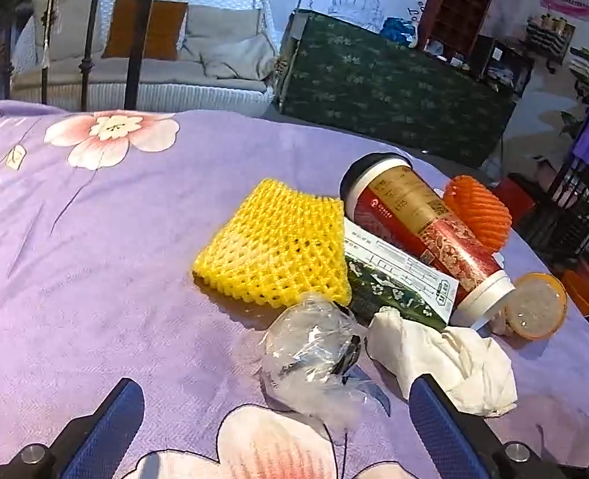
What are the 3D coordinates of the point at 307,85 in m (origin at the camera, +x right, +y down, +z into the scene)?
(0.091, -1.004, 2.172)

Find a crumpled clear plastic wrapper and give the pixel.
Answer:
(312,350)

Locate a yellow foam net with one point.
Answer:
(277, 246)

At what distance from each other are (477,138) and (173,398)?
309.6 centimetres

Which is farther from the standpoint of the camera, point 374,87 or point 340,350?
point 374,87

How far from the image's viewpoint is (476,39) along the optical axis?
2.396 meters

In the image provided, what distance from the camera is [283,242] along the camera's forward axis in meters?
0.222

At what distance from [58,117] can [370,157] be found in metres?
0.382

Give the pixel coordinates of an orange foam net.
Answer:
[478, 212]

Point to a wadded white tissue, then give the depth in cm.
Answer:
(445, 357), 20.4 cm

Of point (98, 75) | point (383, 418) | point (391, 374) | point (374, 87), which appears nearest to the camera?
point (383, 418)

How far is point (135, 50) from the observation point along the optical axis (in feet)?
2.232

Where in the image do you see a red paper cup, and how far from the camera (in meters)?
(423, 229), 0.278 meters

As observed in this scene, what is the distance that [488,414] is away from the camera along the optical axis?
177mm

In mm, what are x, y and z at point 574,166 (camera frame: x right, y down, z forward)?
(1327, -394, 1288)

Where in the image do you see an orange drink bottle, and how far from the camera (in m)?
[537, 306], 0.249 m

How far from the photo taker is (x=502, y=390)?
0.187 m

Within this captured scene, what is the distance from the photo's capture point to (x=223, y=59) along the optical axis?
1.366 m

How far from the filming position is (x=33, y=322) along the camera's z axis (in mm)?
165

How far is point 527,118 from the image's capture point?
2.430 m

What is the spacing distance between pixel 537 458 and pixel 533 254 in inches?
19.96

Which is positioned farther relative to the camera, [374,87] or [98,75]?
[374,87]

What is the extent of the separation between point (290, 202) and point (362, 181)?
0.104 m
